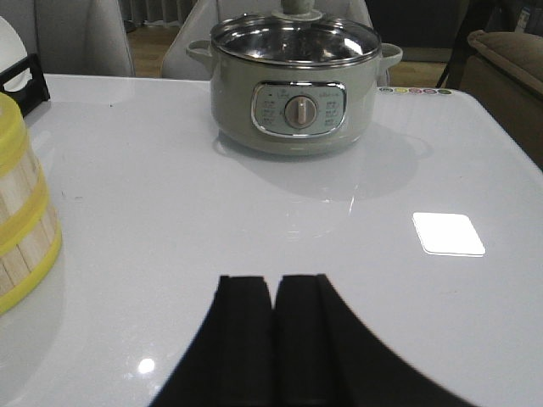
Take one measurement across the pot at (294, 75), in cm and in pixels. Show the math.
Real size ≈ 27.5 cm
Opposite edges: (186, 49), (372, 105)
Apparent size = √((372 − 186)² + (105 − 49)²) = 194 px
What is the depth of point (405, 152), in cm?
63.1
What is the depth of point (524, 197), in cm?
54.5
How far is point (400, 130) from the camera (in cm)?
69.0
